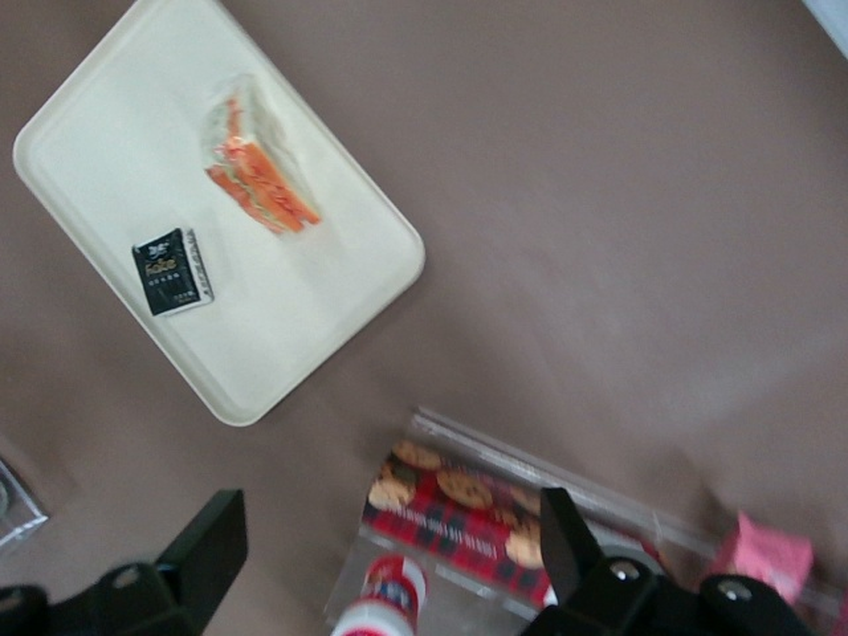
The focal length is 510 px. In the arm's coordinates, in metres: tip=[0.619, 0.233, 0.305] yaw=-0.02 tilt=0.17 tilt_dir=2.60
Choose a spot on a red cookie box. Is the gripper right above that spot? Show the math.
Red cookie box: pixel (464, 514)
Where the gripper would land: (473, 361)
Offset right in the image ≈ -0.001 m
Offset up in the image ≈ -0.097 m
Image right, in the arm's axes = (cos(yaw), sin(yaw)) = (cos(-0.02), sin(-0.02)) = (1.000, -0.020)
Image up, in the arm's axes = (-sin(yaw), cos(yaw)) = (0.020, 1.000)
Move = offset right * image right + offset up * image up = -0.001 * (1.000, -0.020) + (-0.097) * (0.020, 1.000) = (-0.003, -0.097) m
Goal = tip + move = (0.619, 0.233) + (-0.003, -0.097) = (0.616, 0.136) m
Length of the move = sqrt((-0.003)^2 + (-0.097)^2) = 0.097 m
Lined up (within 0.02 m)? 0.097 >= 0.02, so no
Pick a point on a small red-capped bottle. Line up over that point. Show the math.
Small red-capped bottle: pixel (383, 591)
Where the gripper would land: (473, 361)
Offset right in the image ≈ -0.056 m
Offset up in the image ≈ -0.145 m
Image right, in the arm's axes = (cos(yaw), sin(yaw)) = (cos(-0.02), sin(-0.02)) = (1.000, -0.020)
Image up, in the arm's axes = (-sin(yaw), cos(yaw)) = (0.020, 1.000)
Move = offset right * image right + offset up * image up = -0.056 * (1.000, -0.020) + (-0.145) * (0.020, 1.000) = (-0.059, -0.144) m
Goal = tip + move = (0.619, 0.233) + (-0.059, -0.144) = (0.560, 0.089) m
Length of the move = sqrt((-0.059)^2 + (-0.144)^2) = 0.156 m
Lined up before the move (within 0.02 m)? 0.156 >= 0.02, so no
